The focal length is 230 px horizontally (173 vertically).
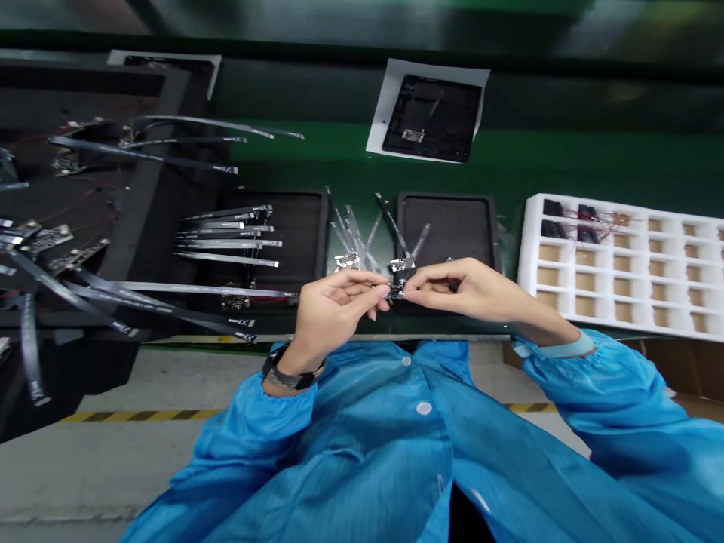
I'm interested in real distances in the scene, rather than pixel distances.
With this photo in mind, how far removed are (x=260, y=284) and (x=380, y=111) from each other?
0.464 metres

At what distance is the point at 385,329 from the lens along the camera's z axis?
34.6 centimetres

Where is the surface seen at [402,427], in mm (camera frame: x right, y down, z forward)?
(48, 239, 275)

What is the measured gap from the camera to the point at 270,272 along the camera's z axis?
0.348m

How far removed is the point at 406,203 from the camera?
369 mm

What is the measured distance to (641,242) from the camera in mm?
345

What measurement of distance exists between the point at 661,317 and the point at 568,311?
0.588ft

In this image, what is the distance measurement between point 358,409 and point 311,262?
0.914 ft

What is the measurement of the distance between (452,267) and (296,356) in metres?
0.194

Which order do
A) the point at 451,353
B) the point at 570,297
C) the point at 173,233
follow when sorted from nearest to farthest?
the point at 173,233 < the point at 570,297 < the point at 451,353

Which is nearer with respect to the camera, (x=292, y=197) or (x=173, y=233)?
(x=173, y=233)

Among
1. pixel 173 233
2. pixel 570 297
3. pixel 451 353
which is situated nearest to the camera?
pixel 173 233

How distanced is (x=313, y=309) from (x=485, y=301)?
16.3 cm

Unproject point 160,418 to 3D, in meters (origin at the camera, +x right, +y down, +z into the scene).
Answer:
(-0.895, 0.863, 1.104)

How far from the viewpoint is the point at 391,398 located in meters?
0.331

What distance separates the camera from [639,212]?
354 millimetres

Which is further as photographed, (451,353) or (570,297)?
(451,353)

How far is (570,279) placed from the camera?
1.099 feet

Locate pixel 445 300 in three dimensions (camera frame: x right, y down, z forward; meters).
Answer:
(0.080, 0.037, 0.219)

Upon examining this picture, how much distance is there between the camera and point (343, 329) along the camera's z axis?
0.756ft

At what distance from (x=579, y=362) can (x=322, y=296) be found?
0.268m

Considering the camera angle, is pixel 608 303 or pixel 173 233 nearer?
pixel 173 233

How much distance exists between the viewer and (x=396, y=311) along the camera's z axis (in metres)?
0.344
